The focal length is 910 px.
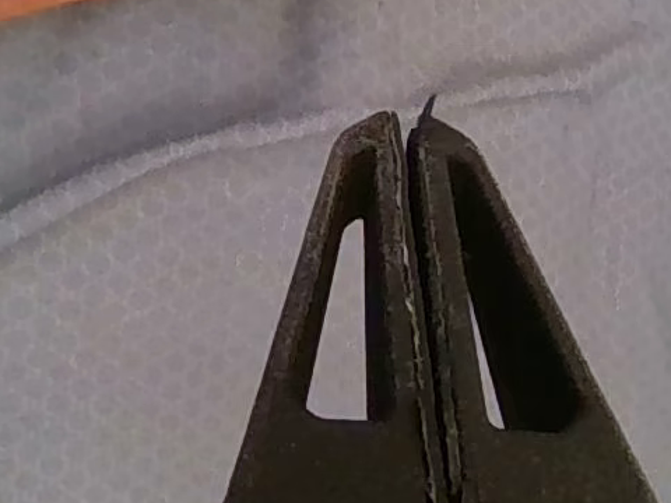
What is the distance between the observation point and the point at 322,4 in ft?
0.901

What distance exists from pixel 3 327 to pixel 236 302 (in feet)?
0.220

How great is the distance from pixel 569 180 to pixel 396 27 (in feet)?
0.292

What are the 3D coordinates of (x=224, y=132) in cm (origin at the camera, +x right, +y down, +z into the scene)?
(-3.2, -3.5, 26.1)

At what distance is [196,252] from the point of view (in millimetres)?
266

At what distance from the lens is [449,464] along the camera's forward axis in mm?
82

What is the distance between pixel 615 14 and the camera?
1.083 ft

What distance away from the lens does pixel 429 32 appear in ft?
0.963

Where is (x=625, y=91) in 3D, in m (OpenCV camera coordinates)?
(0.108, -0.060, 0.335)

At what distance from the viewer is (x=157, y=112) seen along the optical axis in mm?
255

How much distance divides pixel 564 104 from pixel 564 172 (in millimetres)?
24

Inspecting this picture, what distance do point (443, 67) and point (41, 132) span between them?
131mm

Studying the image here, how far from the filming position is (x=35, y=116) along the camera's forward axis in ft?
0.789

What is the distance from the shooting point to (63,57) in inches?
9.52

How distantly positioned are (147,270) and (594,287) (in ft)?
0.552

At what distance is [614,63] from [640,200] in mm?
53

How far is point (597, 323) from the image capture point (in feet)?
1.117

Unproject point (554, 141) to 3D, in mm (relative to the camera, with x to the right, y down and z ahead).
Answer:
(77, -40, 322)
